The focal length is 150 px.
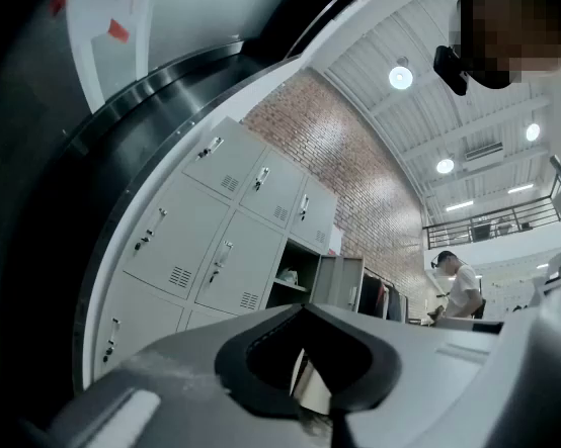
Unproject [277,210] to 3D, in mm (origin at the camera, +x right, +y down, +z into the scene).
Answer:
(-13, -67, 779)

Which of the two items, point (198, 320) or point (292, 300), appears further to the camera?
point (292, 300)

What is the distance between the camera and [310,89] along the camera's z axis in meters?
2.044

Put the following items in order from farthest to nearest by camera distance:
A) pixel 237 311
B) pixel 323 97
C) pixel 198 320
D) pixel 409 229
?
pixel 409 229 > pixel 323 97 > pixel 237 311 > pixel 198 320

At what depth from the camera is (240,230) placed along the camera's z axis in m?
0.665

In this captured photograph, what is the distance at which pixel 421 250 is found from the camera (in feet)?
9.824

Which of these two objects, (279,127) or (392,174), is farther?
(392,174)

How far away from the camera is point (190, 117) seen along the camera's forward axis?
1.544 ft

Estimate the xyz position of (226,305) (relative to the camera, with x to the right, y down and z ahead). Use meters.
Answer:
(-0.222, 0.327, 0.560)

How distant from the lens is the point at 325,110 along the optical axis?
205.9 centimetres

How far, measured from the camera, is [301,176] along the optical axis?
3.000 feet

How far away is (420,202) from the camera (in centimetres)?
382.3

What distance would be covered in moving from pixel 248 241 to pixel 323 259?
1.431 ft

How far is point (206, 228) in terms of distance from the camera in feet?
1.959

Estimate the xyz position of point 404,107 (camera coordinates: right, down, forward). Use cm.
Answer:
(286.6, -280.9, 241.4)

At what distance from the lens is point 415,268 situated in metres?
2.570

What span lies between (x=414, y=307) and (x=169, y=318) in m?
4.000

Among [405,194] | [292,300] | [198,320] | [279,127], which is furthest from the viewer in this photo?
[405,194]

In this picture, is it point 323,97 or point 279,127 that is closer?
point 279,127

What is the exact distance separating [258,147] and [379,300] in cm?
137.2

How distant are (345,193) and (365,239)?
2.072 feet

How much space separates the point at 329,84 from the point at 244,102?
287.8cm

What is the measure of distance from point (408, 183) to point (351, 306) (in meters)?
4.650
